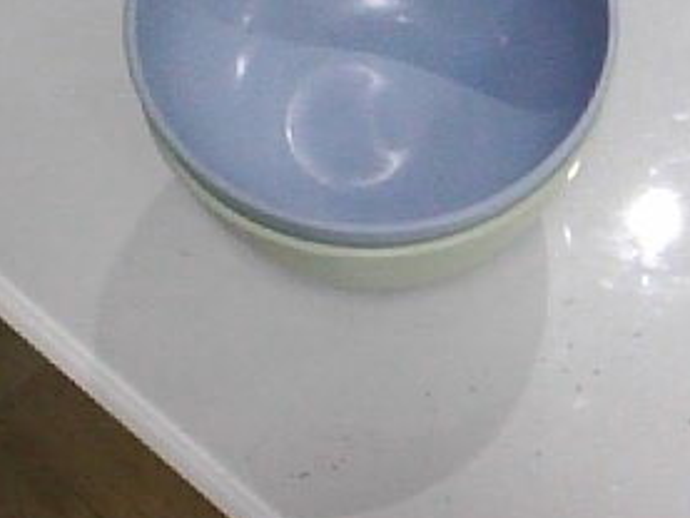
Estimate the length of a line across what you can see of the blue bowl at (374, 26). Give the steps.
True size ≈ 13.2 cm
Edge pixels: (128, 43), (611, 43)
Size in the image = 611 − 128 = 483 px
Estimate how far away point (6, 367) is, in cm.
123.8
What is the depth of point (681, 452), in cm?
36.1
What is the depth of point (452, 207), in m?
0.374
